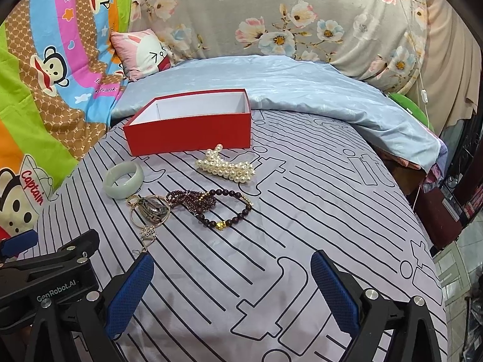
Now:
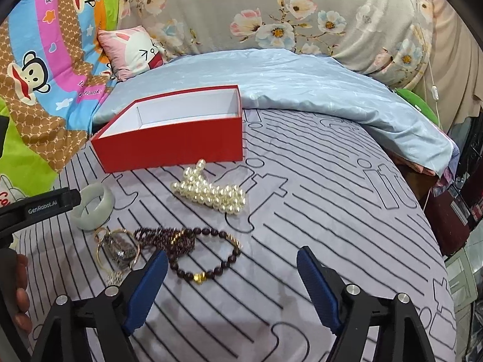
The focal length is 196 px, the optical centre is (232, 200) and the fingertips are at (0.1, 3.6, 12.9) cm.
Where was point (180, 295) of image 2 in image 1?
[205, 239]
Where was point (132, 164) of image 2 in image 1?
[157, 149]
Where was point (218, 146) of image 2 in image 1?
[229, 136]
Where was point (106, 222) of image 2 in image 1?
[137, 192]
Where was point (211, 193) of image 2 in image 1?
[228, 166]
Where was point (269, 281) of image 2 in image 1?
[274, 228]
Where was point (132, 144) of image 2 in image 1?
[160, 131]
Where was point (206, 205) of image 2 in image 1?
[223, 177]
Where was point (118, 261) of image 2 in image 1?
[153, 217]
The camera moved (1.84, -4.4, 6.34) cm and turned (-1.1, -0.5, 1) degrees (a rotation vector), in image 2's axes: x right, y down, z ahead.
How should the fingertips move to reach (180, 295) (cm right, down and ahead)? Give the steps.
Match in image 1: (205, 239)
Lens distortion: too large to triangulate
Depth ≈ 15.3 cm
Right of the camera ≈ -4.6 cm
Down from the camera ≈ 8.4 cm
From the fingertips = (right, down, depth) − fingertips = (-4.6, 8.4, 15.3) − (0.1, 3.6, 12.9) = (-4.7, 4.8, 2.4) cm
Would closing now pinch that exact spot? no
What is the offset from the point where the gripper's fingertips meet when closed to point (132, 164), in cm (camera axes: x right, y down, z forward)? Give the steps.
Match in image 1: (157, 149)
Lens distortion: too large to triangulate
Depth ≈ 26.7 cm
Right of the camera ≈ -15.3 cm
Down from the camera ≈ -5.5 cm
From the fingertips = (right, down, depth) − fingertips = (-15.3, -5.5, 26.7) − (0.1, 3.6, 12.9) = (-15.4, -9.1, 13.8) cm
Would closing now pinch that exact spot? no
